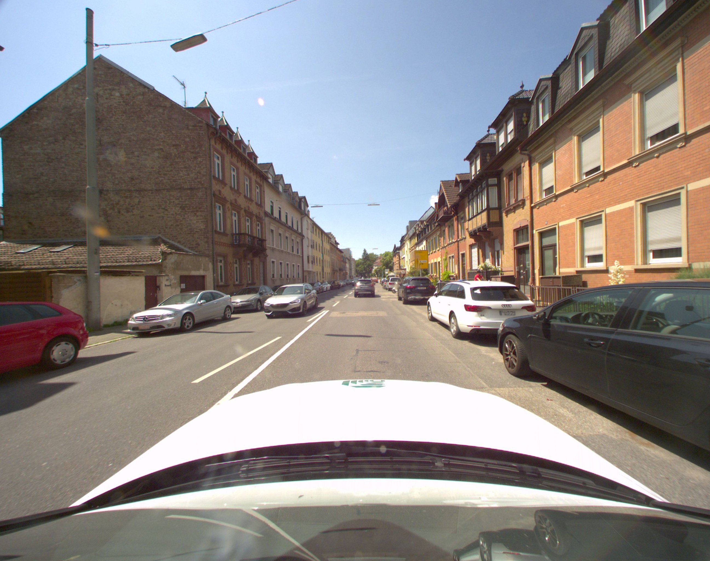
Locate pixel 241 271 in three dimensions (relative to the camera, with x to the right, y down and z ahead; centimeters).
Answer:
(-957, -56, 2149)

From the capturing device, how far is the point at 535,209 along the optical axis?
42.9ft

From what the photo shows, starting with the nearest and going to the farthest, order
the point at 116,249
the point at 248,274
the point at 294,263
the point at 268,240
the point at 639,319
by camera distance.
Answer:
the point at 639,319 → the point at 116,249 → the point at 248,274 → the point at 268,240 → the point at 294,263

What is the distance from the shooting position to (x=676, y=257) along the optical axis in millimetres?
7224

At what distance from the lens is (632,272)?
8253mm

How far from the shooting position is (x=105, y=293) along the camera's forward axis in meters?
10.5

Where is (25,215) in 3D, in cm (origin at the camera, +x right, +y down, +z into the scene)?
(-2206, -413, 1753)

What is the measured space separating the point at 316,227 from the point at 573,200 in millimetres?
44053

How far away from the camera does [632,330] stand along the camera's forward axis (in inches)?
101

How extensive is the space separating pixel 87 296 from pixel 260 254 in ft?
46.1

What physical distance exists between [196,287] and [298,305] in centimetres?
844

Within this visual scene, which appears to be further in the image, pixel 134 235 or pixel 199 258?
pixel 134 235

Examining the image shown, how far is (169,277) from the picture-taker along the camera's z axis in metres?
13.9

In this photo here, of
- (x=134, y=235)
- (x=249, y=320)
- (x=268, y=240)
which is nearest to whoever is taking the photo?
(x=249, y=320)

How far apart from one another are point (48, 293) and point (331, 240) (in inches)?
2468

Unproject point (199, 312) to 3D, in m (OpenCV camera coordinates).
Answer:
(-6.07, 1.25, 10.08)

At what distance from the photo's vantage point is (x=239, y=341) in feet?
24.1

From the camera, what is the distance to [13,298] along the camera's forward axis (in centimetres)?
905

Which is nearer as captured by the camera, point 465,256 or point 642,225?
point 642,225

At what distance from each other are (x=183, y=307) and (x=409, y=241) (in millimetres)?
57163

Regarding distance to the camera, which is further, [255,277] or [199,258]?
[255,277]

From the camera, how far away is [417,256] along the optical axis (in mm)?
29127

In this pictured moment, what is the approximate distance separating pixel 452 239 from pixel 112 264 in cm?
2649
